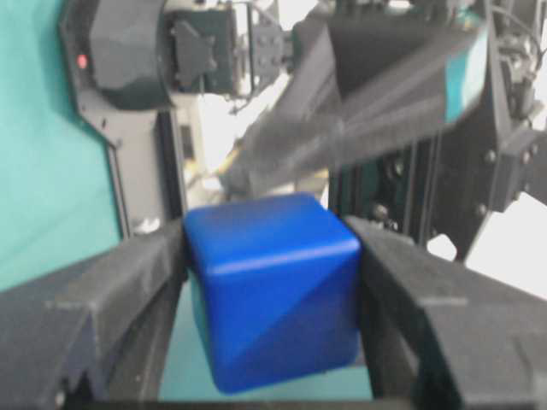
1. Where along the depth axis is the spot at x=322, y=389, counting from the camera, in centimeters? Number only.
63.0
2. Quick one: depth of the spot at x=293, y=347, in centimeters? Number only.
13.6
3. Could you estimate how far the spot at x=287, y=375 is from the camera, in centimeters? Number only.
13.9
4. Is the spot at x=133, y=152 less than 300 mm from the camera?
No.
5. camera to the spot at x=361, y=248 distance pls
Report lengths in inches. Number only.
5.2
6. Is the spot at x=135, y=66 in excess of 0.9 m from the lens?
No.
